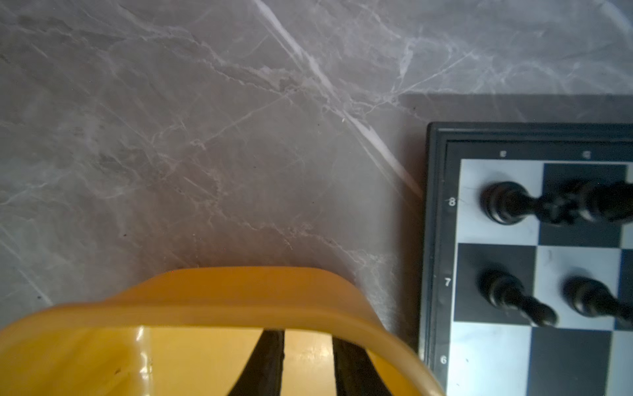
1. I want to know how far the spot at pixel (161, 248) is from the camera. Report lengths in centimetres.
approximately 13.1 centimetres
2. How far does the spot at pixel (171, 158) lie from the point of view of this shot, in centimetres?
approximately 12.8 centimetres
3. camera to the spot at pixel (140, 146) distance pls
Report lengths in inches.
approximately 5.1 inches
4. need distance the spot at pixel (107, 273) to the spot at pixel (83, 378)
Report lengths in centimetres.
approximately 4.9 centimetres
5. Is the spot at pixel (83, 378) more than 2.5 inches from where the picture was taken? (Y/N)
Y
